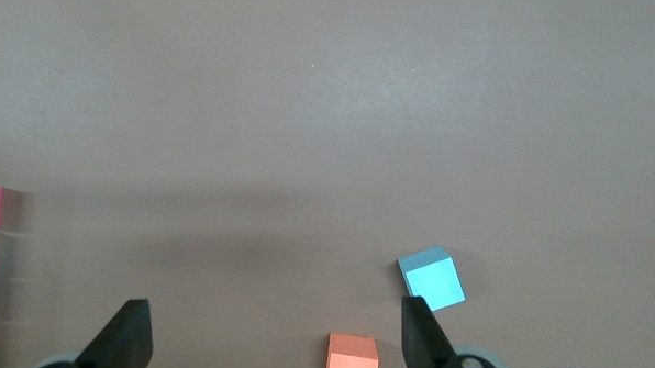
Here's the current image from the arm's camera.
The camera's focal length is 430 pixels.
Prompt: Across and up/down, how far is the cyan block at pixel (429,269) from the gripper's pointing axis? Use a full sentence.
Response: Aligning the claw with the cyan block at pixel (429,269) in the gripper's frame takes 17.0 centimetres right and 13.7 centimetres down.

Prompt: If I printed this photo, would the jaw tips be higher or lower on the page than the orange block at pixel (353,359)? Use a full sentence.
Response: The jaw tips are higher in the photo.

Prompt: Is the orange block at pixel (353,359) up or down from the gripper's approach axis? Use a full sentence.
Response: In the tool frame, pointing straight at the orange block at pixel (353,359) requires the gripper to move down.

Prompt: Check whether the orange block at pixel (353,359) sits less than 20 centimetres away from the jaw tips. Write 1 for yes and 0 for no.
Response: 0

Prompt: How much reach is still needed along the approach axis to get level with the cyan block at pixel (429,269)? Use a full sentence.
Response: The approach depth from the fingertips to the cyan block at pixel (429,269) is about 35.7 centimetres.

